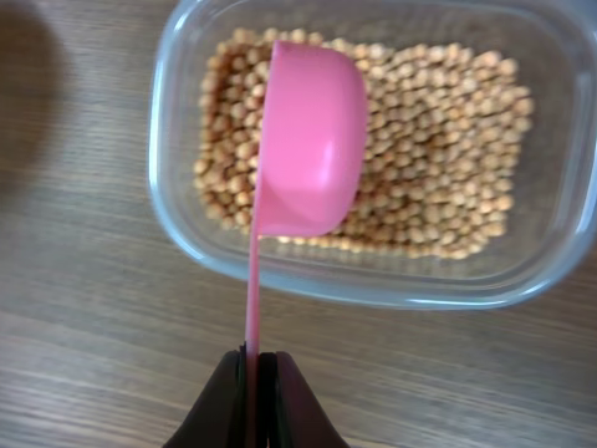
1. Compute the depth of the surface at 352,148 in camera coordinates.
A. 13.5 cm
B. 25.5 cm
A.
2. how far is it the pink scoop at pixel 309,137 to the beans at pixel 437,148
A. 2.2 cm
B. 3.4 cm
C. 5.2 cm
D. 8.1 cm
D.
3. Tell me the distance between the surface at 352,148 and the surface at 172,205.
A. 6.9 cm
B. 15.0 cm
A.
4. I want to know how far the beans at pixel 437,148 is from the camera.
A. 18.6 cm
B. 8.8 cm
A.
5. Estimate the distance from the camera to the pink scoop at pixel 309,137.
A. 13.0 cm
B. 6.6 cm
A.
